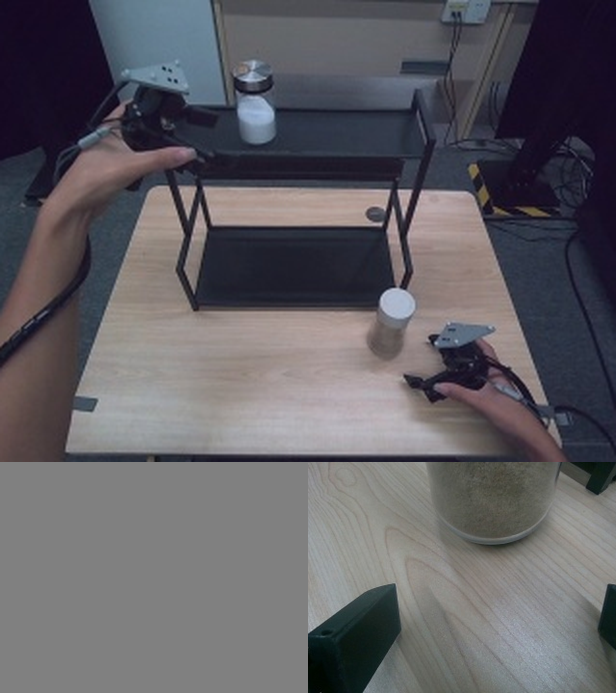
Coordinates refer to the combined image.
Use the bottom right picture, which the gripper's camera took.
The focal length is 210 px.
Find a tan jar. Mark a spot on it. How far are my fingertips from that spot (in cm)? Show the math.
Where the fingertips would meet: at (496, 589), depth ≈ 11.2 cm
Tan jar: at (493, 495), depth ≈ 10.8 cm
Forward = object depth − fingertip depth = 10.8 − 11.2 = -0.4 cm
Right of the fingertips ≈ -0.2 cm
Down from the fingertips ≈ -4.9 cm
Straight-line distance = √(forward² + right² + down²) = √((-0.4)² + (-0.2)² + (-4.9)²) = 4.9 cm
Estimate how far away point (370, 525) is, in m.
0.157
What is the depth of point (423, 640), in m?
0.116
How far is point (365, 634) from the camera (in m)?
0.070
